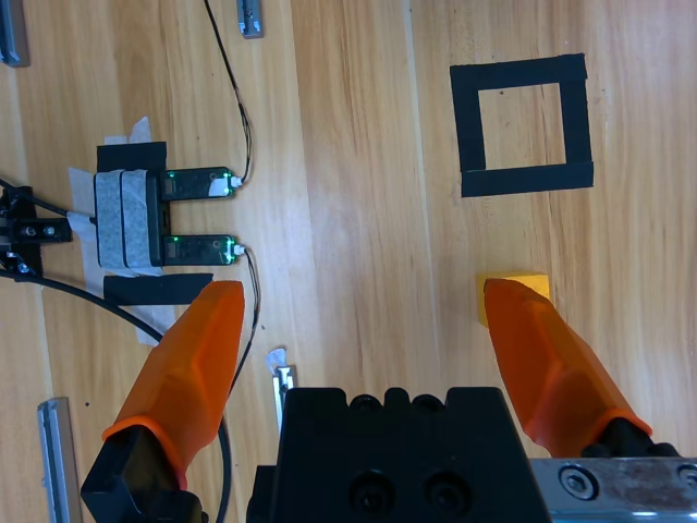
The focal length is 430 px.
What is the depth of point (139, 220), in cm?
32.1
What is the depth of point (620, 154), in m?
0.327
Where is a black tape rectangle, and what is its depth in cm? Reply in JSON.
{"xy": [170, 289], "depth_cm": 34.2}
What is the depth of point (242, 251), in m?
0.328
